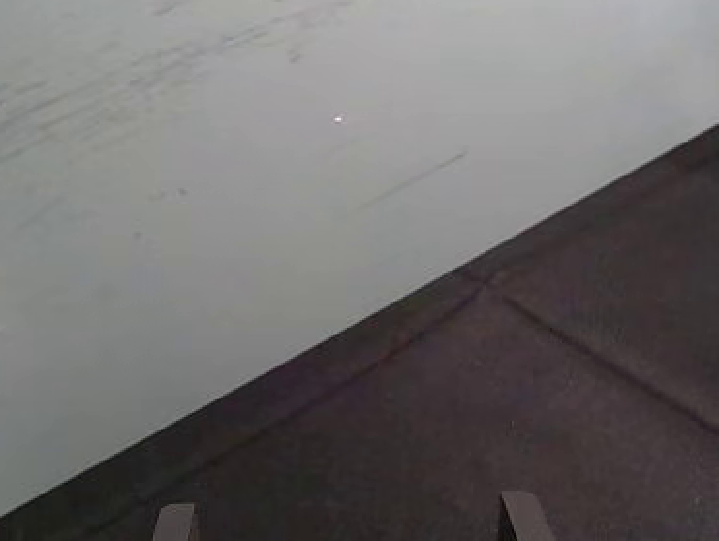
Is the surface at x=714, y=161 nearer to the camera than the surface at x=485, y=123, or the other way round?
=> surface at x=714, y=161
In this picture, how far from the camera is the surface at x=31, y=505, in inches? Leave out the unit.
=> 22.4
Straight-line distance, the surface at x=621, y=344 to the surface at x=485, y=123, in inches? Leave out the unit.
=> 13.6
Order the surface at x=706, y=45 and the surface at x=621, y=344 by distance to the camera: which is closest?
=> surface at x=621, y=344
